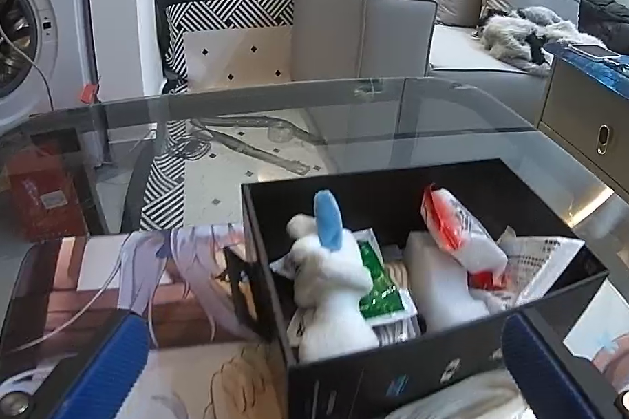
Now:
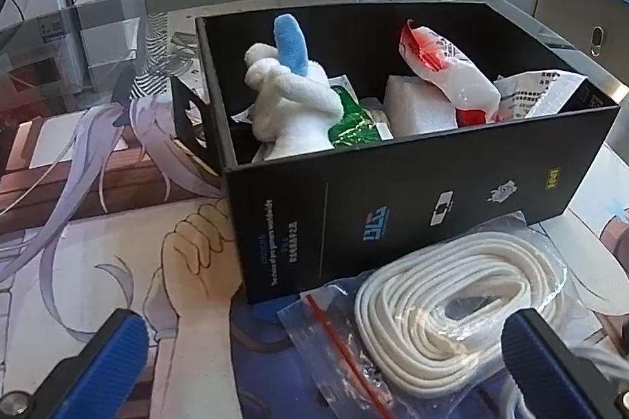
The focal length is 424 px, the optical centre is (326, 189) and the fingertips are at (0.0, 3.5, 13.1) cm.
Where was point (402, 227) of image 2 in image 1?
[418, 385]
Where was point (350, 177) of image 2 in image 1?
[381, 363]
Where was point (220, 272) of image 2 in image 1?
[263, 411]
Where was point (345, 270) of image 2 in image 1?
[371, 414]
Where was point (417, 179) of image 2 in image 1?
[431, 354]
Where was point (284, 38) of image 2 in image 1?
[323, 215]
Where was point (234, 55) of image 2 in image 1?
[277, 221]
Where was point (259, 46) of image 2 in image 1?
[300, 218]
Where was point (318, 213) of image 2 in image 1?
[354, 385]
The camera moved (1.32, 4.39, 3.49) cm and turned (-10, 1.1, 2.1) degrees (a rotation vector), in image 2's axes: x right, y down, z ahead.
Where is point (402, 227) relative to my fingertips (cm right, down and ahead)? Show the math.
In image 1: (418, 385)
Lens distortion: too large to triangulate
Estimated depth ~ 16.2 cm
Right of the camera = (x - centre x) * depth / focal length = (402 - 326) * 16.2 / 424 = 2.9 cm
Down from the camera = (y - centre y) * depth / focal length = (227 - 189) * 16.2 / 424 = 1.5 cm
From the fingertips = (right, down, depth) - fingertips = (2.9, 1.5, 16.2) - (0.0, 3.5, 13.1) = (2.9, -2.0, 3.1) cm
Between the fingers? no
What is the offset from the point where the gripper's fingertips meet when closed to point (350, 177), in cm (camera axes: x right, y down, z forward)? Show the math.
In image 1: (381, 363)
Lens distortion: too large to triangulate
Estimated depth ~ 13.3 cm
Right of the camera = (x - centre x) * depth / focal length = (350 - 326) * 13.3 / 424 = 0.8 cm
Down from the camera = (y - centre y) * depth / focal length = (177 - 189) * 13.3 / 424 = -0.4 cm
From the fingertips = (right, down, depth) - fingertips = (0.8, -0.4, 13.3) - (0.0, 3.5, 13.1) = (0.8, -3.9, 0.2) cm
Between the fingers? no
